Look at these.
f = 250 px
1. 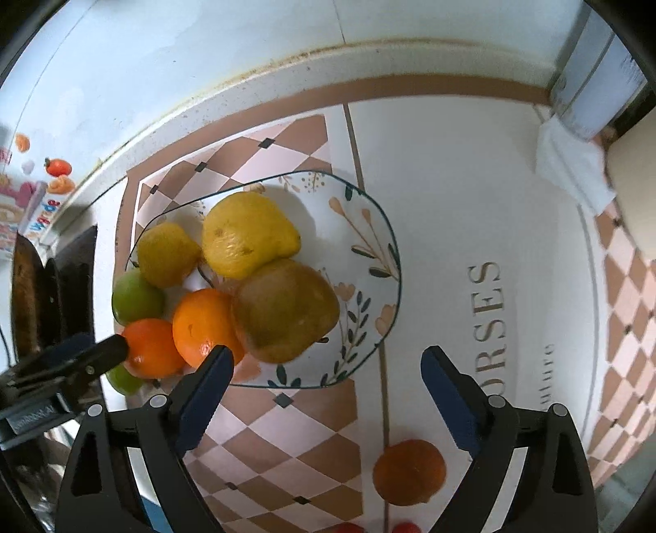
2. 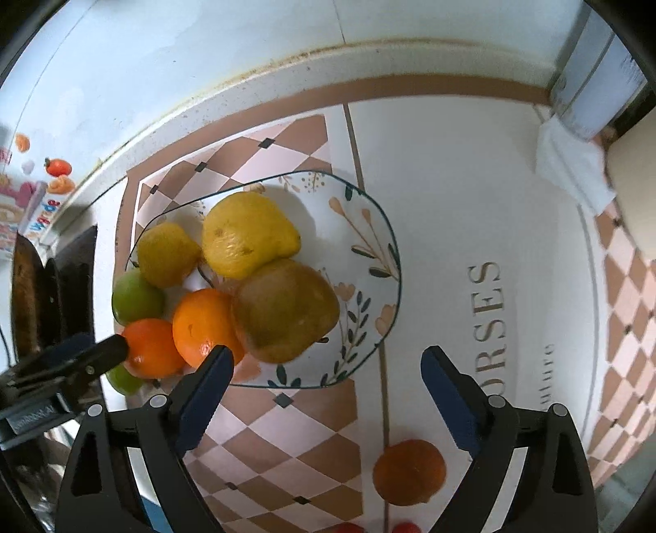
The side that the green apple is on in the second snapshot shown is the left.
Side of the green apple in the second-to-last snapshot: left.
